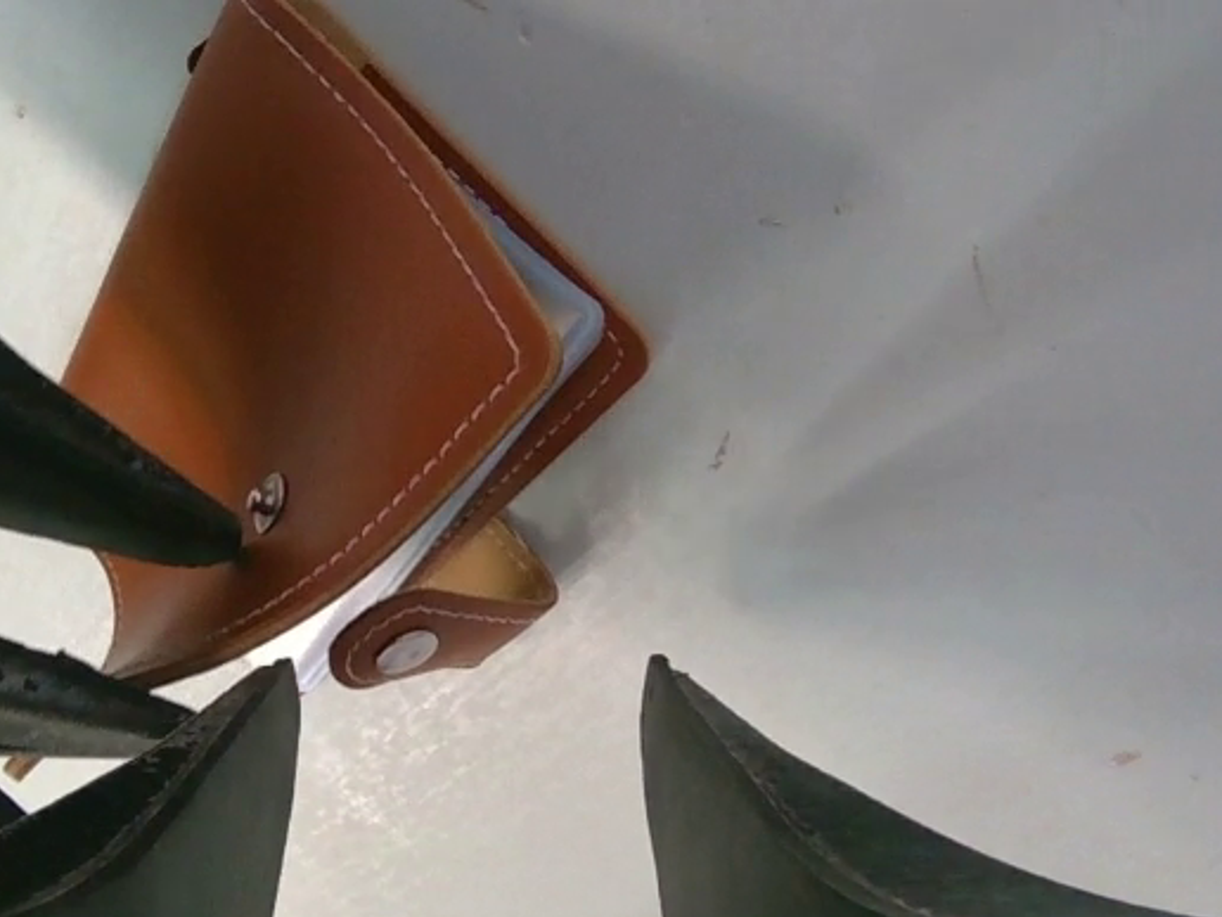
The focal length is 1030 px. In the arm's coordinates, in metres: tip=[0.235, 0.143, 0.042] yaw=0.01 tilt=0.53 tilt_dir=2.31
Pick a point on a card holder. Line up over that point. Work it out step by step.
Card holder: pixel (318, 354)
Going straight down, the gripper lands at: (506, 626)
Gap right in the picture ≈ -0.021 m
Gap up in the picture ≈ 0.047 m
Picture right, in the arm's axes = (cos(yaw), sin(yaw)) = (cos(0.01), sin(0.01)) = (1.000, 0.010)
Picture up, in the arm's axes = (-sin(yaw), cos(yaw)) = (-0.010, 1.000)
Move = gap right · picture right + gap up · picture up = -0.021 · (1.000, 0.010) + 0.047 · (-0.010, 1.000) = (-0.021, 0.047) m
Goal = tip + move = (0.235, 0.143) + (-0.021, 0.047) = (0.214, 0.190) m
Length of the move = √((-0.021)² + 0.047²) = 0.051 m
Lined up already (within 0.02 m)? 0.051 ≥ 0.02, so no
